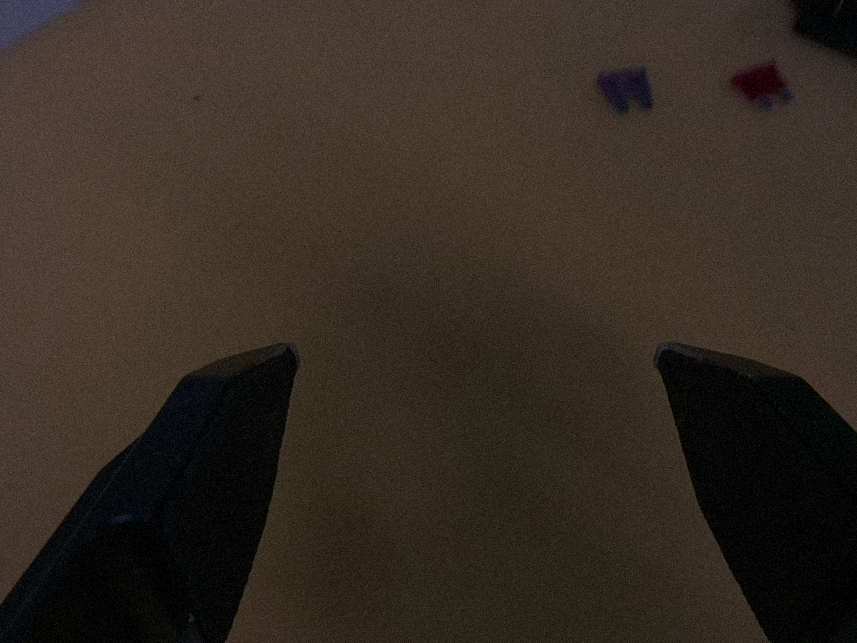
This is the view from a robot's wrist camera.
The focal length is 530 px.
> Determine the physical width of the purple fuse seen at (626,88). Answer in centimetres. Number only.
1.9
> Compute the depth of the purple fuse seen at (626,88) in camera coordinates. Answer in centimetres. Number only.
20.2
